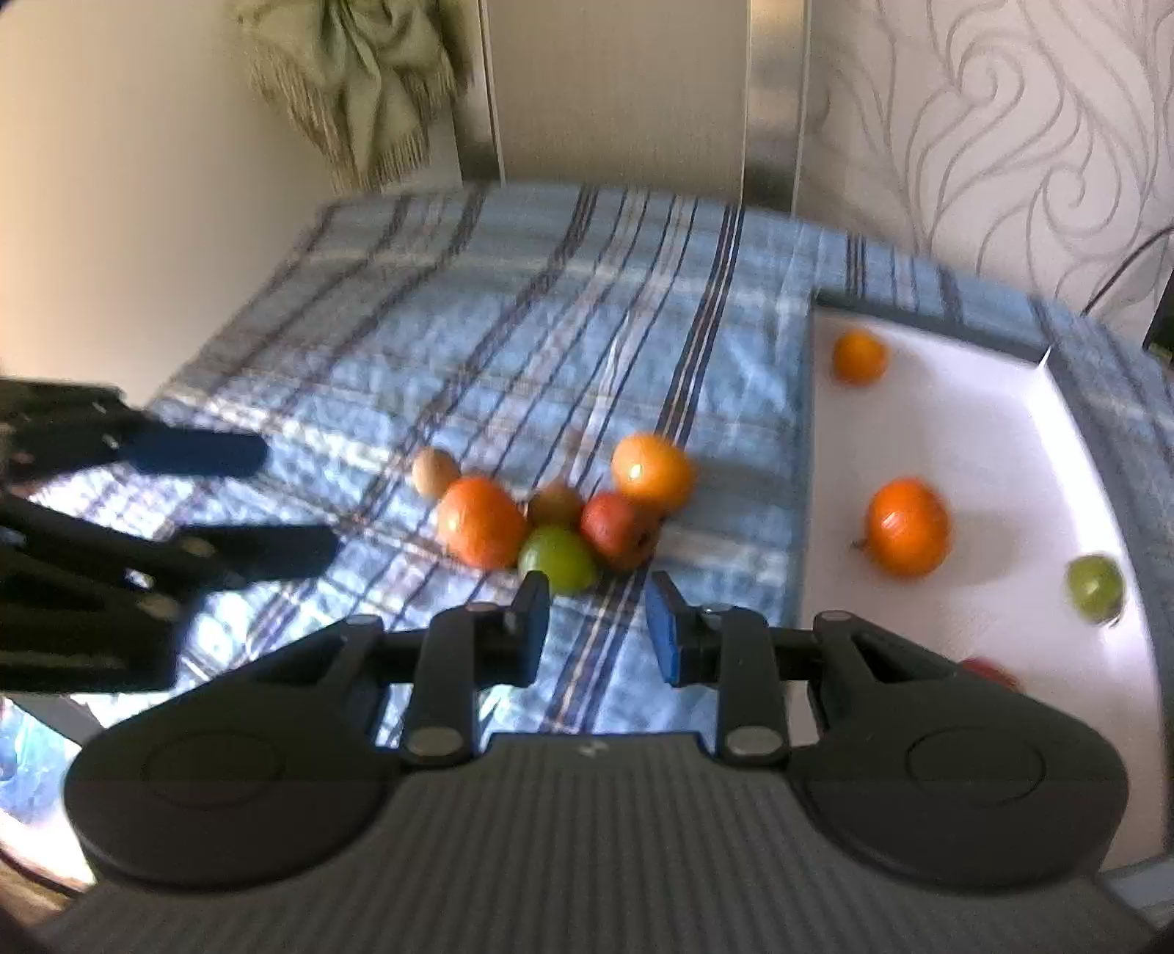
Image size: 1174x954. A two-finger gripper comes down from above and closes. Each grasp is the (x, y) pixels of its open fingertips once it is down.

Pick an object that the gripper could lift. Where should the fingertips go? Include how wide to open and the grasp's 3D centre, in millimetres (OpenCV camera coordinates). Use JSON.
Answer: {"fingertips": [[837, 514], [953, 588]], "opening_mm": 61, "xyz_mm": [125, 41, 200]}

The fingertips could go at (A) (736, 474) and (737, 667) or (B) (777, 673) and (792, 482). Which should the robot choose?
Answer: B

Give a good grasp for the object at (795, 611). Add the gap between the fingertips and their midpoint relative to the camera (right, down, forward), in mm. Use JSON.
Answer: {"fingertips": [[756, 561], [818, 572]], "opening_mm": 25, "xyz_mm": [73, 44, 196]}

